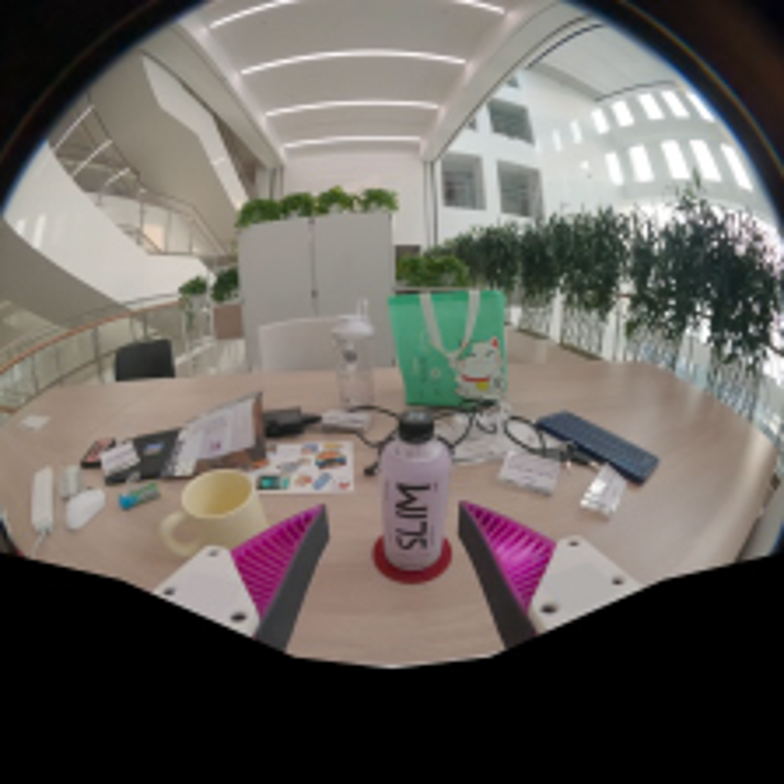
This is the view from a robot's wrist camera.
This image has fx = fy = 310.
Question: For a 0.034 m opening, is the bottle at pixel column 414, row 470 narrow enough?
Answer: Nope.

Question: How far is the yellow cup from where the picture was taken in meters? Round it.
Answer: 0.25

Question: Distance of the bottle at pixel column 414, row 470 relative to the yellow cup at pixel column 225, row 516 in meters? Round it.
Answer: 0.19

